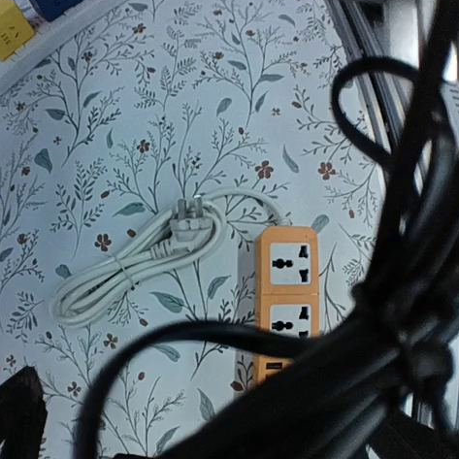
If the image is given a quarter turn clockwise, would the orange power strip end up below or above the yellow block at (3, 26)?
below
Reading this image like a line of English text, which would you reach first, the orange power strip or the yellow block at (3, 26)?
the yellow block
